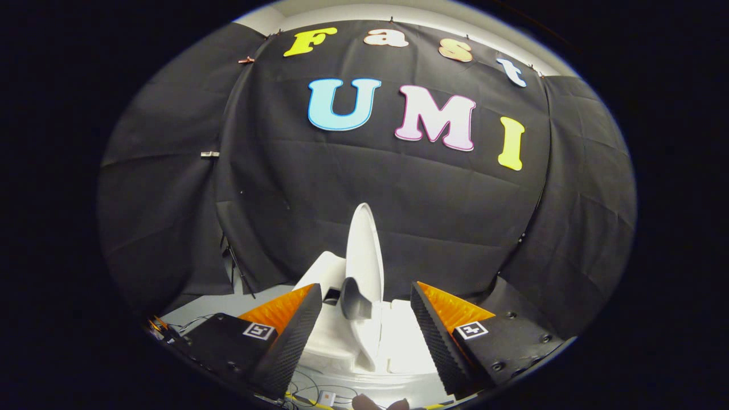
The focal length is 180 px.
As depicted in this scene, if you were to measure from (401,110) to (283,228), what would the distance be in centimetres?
94.9

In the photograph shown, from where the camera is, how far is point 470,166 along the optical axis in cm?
77.1

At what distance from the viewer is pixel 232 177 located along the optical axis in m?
0.849

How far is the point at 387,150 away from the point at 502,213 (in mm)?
741

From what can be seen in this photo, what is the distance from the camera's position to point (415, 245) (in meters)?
0.944

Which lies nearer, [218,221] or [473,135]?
[473,135]

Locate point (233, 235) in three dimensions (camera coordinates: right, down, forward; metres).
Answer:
(-0.865, 0.198, 0.916)

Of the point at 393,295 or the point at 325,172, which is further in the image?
the point at 393,295

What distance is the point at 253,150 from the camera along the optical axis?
0.819 metres

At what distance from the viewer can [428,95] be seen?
0.682 metres

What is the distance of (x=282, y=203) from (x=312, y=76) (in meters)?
0.816

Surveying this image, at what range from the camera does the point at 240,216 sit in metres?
0.932

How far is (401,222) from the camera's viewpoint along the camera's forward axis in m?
0.904

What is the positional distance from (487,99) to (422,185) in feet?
2.235

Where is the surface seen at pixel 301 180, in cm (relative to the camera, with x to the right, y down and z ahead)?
(-34.1, -15.8, 86.6)

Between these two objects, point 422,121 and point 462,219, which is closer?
point 422,121

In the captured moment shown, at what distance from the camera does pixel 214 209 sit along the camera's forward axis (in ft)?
2.645
